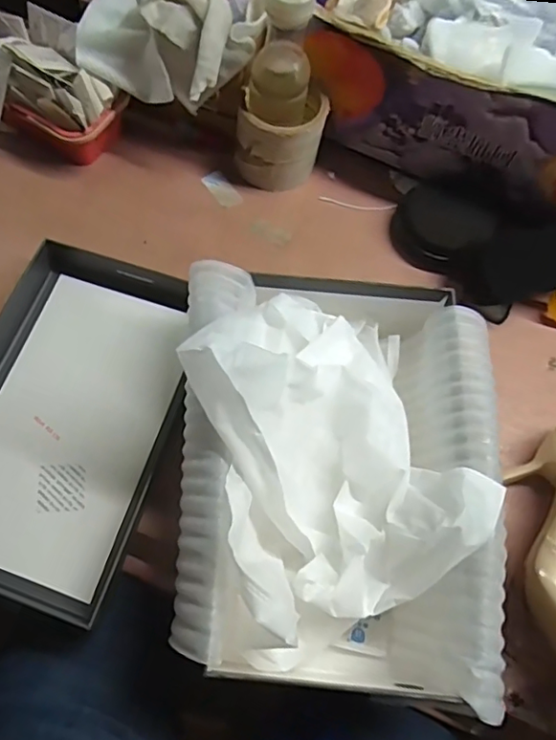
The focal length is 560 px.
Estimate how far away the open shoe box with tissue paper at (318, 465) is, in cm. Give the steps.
Endpoints: (336, 292), (336, 689)
True span ~ 29.8 cm
Apparent span = 689 - 292 = 397 px
Distance from the camera = focal length * true span / apparent span = 560 * 29.8 / 397 = 42.0 cm
